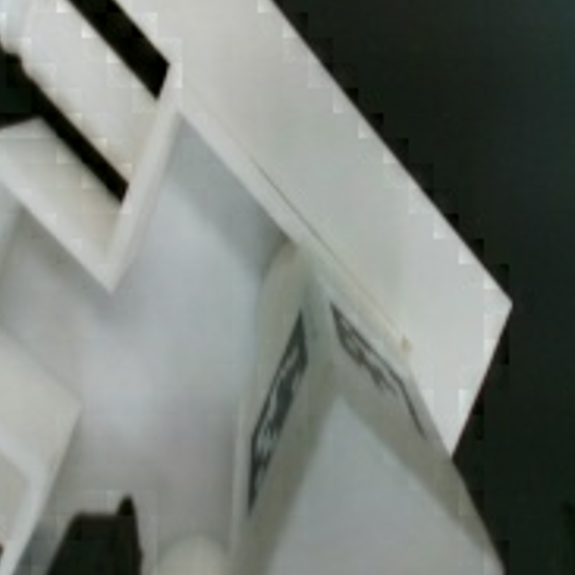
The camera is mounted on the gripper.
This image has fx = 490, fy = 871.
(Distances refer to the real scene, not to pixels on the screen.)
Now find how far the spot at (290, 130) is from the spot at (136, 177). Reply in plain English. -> In the real scene, the spot at (136, 177) and the spot at (290, 130) are separated by 3.8 cm, point to point.
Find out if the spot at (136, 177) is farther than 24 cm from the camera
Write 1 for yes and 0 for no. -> 0
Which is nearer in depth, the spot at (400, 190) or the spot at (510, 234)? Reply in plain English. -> Of the spot at (510, 234) and the spot at (400, 190), the one nearer the lens is the spot at (400, 190).
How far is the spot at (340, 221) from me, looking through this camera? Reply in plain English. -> The image puts the spot at (340, 221) at a depth of 12.5 cm.
